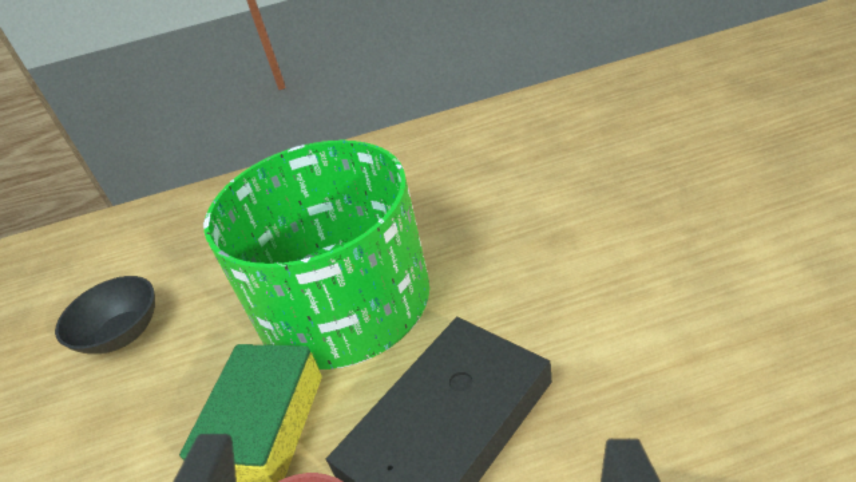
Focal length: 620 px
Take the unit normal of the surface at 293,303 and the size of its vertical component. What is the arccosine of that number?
around 89°
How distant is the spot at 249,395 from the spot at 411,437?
around 0.13 meters
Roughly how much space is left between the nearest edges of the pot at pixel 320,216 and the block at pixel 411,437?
around 0.04 meters
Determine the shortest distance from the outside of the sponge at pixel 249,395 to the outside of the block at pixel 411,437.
around 0.04 meters
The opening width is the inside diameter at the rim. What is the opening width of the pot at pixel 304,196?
around 0.16 meters
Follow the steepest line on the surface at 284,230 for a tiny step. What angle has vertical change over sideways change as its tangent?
around 89°
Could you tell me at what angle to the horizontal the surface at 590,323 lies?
around 0°
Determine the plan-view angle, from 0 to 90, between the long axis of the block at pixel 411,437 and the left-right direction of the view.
around 51°
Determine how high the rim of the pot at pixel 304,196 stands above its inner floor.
around 0.12 meters
